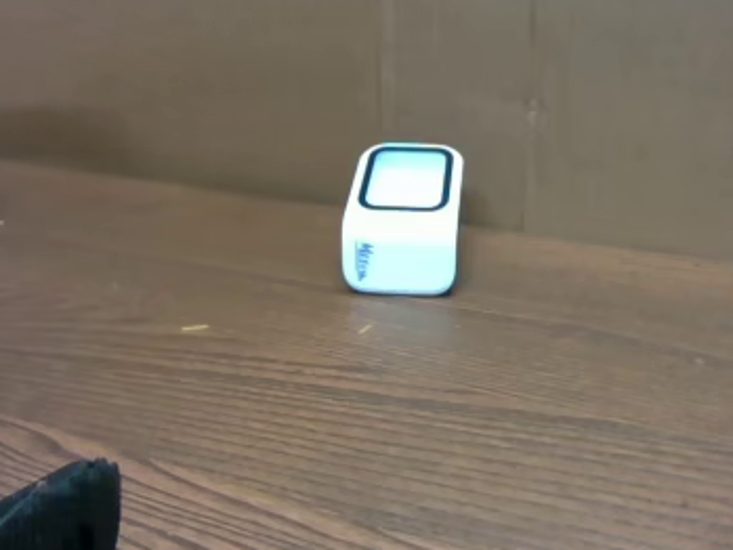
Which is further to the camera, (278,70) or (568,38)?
(278,70)

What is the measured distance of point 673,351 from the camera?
0.452m

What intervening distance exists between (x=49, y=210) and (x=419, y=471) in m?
0.547

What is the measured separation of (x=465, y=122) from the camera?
24.91 inches

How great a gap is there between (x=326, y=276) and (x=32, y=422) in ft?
0.788

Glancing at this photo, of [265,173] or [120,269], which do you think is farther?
[265,173]

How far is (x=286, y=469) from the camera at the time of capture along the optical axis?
0.377m

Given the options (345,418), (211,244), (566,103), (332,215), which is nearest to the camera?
(345,418)

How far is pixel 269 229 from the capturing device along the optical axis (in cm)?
67.6

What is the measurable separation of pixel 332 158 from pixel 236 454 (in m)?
0.393

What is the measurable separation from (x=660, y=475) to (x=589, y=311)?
17.6cm

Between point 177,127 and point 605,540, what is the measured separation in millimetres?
644

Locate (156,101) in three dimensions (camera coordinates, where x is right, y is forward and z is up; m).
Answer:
(-0.233, 0.788, 0.195)

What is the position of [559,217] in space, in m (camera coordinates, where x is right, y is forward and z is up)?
(0.184, 0.629, 0.055)

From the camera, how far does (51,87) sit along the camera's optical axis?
853 millimetres

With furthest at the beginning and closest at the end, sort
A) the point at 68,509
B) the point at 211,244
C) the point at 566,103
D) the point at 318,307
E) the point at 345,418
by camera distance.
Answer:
the point at 211,244 > the point at 566,103 > the point at 318,307 > the point at 345,418 > the point at 68,509

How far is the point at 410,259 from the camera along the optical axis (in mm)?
529

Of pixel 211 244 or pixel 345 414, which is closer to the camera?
pixel 345 414

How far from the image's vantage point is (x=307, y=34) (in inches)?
26.25

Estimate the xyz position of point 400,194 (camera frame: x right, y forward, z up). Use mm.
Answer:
(28, 550, 65)

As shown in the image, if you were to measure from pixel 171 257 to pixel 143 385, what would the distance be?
198 mm

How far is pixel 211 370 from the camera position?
1.531 feet

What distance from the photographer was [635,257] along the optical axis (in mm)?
587
